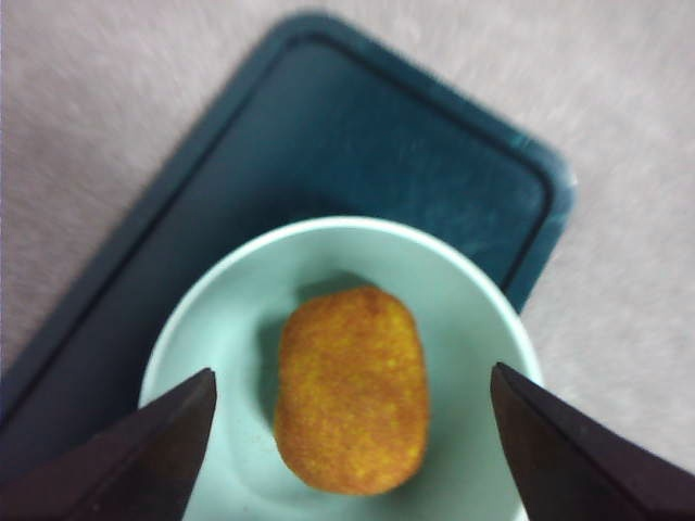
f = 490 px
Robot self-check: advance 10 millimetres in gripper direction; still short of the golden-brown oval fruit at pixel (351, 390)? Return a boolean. True
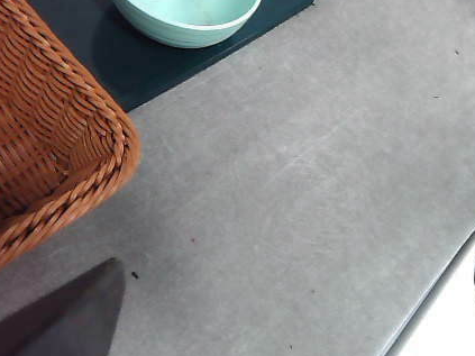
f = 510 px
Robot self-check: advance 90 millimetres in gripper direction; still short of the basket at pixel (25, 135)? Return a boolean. True
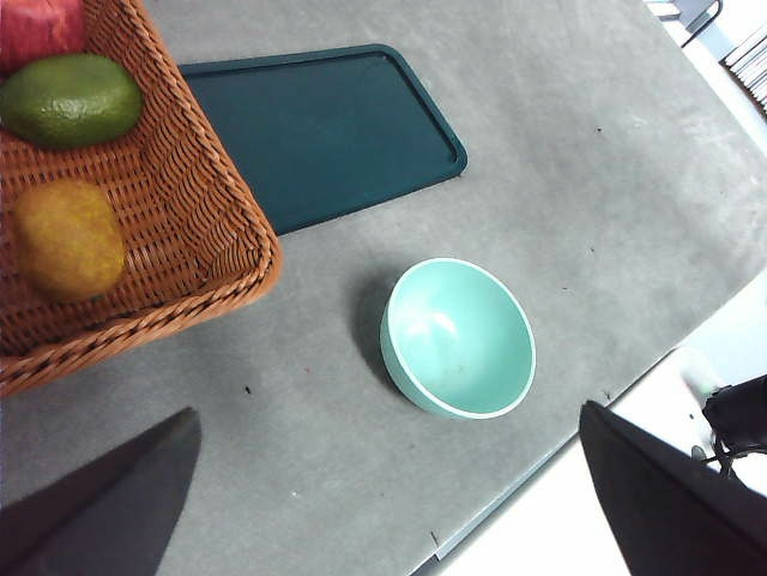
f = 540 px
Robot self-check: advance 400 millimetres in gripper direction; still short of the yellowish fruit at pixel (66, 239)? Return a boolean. False
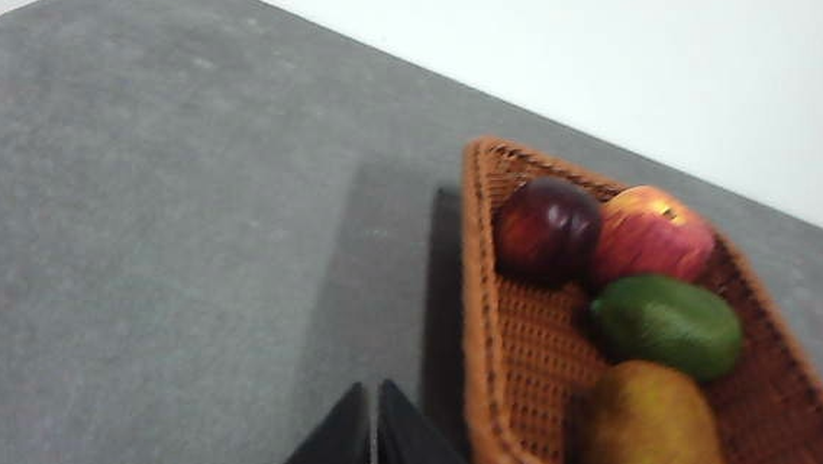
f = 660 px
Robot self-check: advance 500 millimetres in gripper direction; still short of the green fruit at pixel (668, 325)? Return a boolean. False
